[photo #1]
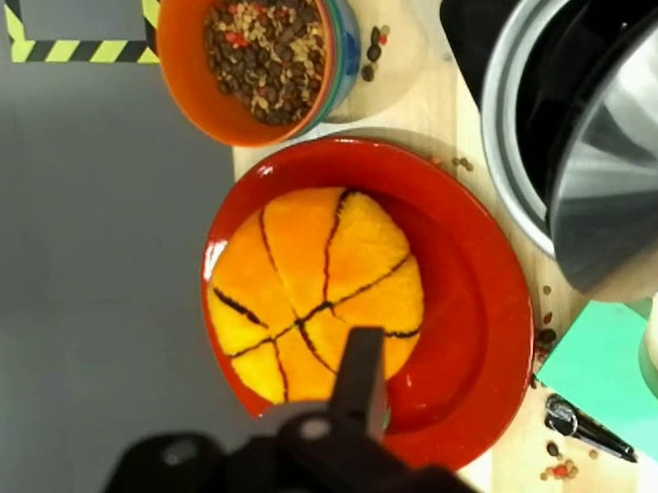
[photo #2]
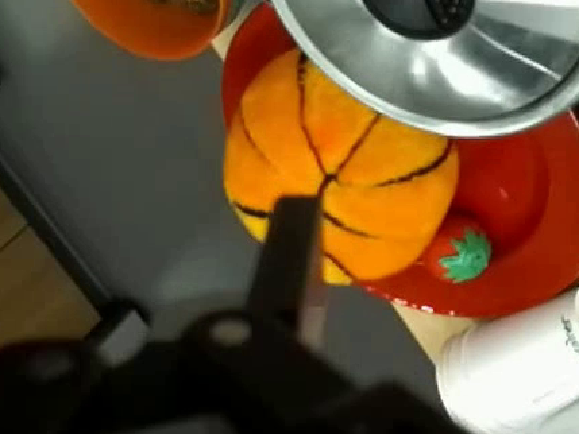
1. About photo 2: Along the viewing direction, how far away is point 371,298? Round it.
The depth of point 371,298 is 2.28 m.
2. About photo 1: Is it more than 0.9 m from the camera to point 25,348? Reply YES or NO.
YES
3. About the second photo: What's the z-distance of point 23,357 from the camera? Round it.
Point 23,357 sits 0.11 m from the camera.
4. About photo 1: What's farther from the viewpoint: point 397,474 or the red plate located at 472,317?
When point 397,474 and the red plate located at 472,317 are compared by camera distance, the farther is the red plate located at 472,317.
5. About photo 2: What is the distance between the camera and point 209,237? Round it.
The distance from the camera to point 209,237 is 2.48 m.
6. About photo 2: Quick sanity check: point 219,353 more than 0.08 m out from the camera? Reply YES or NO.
YES
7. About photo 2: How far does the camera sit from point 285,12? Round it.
Seen from the camera, point 285,12 lies at a depth of 0.32 m.
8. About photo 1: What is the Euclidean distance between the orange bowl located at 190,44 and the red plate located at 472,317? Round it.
The direct distance between the orange bowl located at 190,44 and the red plate located at 472,317 works out to 0.26 m.
